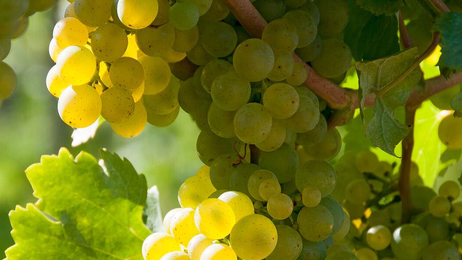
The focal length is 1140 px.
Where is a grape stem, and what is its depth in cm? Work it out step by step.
Position in the image: (406, 166)
Edges: (403, 222), (409, 106)
Apparent span = √((409 - 403)² + (222 - 106)²) = 116 px
Actual span ≈ 4.3 cm
Distance from the camera = focal length × actual span / apparent span = 1140 × 4.3 / 116 = 42.3 cm
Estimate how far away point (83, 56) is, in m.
0.370
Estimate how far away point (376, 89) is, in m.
0.378
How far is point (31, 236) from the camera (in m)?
0.433
